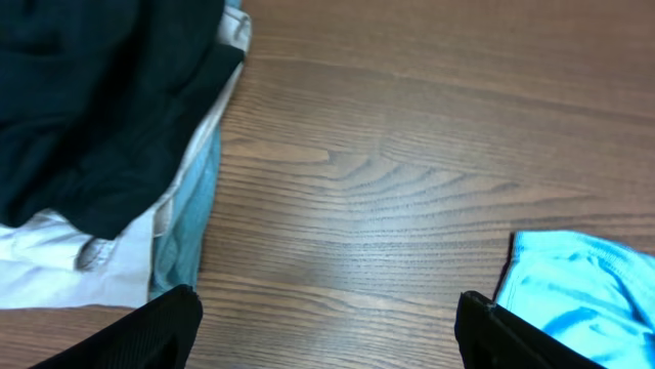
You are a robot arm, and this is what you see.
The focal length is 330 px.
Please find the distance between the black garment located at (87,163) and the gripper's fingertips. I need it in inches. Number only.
7.2
